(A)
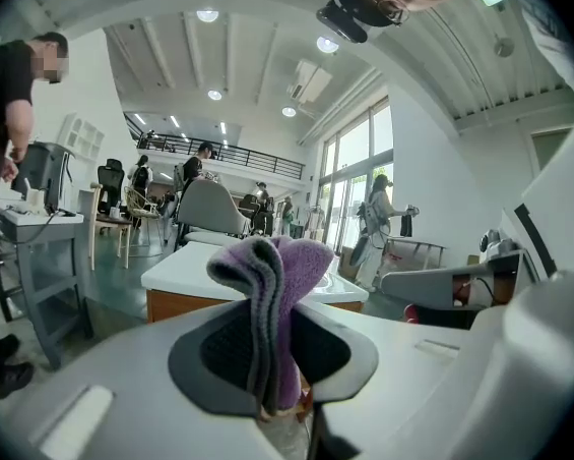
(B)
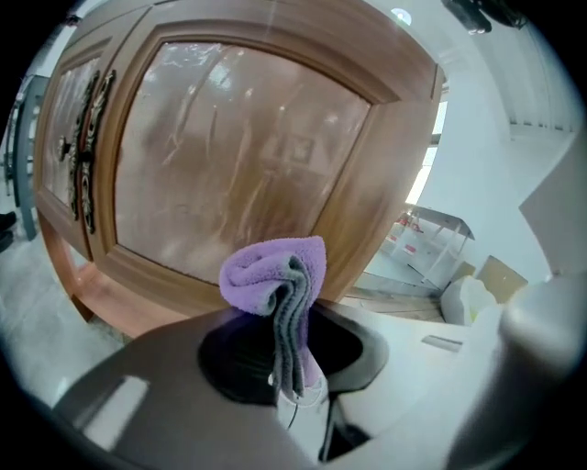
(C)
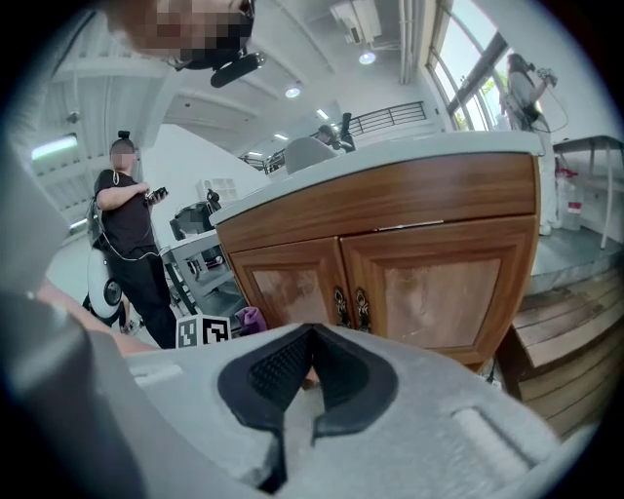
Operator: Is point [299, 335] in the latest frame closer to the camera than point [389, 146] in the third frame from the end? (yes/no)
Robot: Yes
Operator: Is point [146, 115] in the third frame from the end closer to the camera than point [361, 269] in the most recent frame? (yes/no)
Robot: No
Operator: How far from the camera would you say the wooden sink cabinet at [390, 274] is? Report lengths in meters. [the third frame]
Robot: 0.2
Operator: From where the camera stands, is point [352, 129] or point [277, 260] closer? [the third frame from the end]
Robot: point [277, 260]
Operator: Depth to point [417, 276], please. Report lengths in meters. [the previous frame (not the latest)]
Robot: 1.2
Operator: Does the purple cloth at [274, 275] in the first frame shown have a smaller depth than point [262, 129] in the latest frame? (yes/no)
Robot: Yes
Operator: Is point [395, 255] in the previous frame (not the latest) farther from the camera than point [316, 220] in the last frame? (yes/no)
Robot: Yes
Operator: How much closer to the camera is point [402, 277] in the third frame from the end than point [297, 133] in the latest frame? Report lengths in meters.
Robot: 5.0
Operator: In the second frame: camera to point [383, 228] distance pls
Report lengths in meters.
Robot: 0.1
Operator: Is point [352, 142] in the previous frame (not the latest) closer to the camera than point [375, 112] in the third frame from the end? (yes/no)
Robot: Yes
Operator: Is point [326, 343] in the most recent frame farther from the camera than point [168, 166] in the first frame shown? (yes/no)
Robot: No
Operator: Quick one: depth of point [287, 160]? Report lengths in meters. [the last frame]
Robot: 0.8
